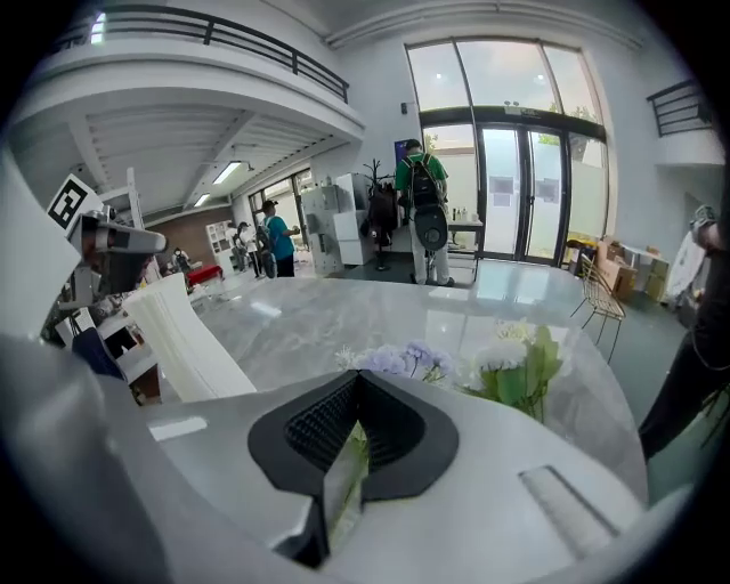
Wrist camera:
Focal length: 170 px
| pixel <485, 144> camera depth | 1982 millimeters |
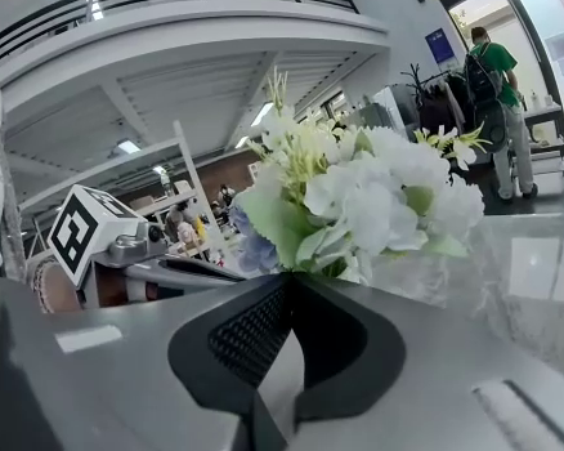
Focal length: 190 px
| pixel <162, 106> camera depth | 2299 millimeters |
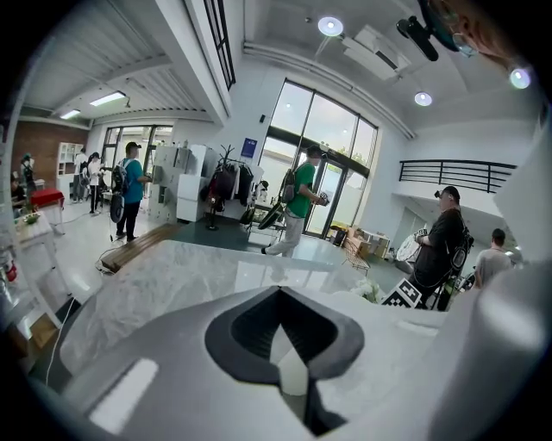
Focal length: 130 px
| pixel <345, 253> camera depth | 3313 millimeters |
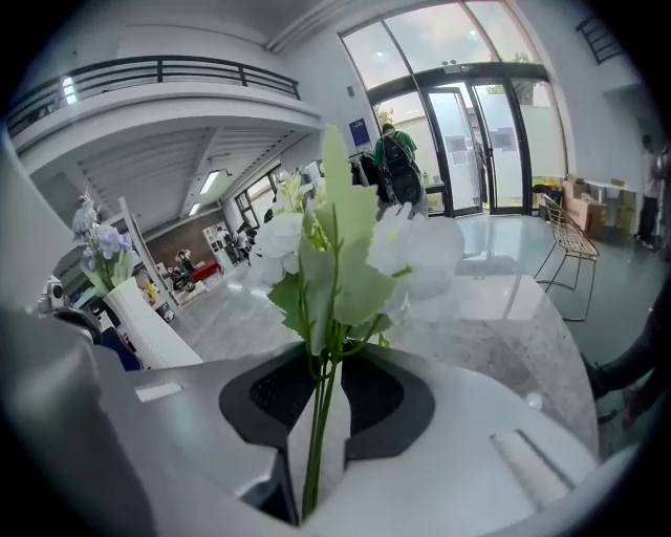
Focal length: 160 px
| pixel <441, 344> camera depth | 179 millimeters |
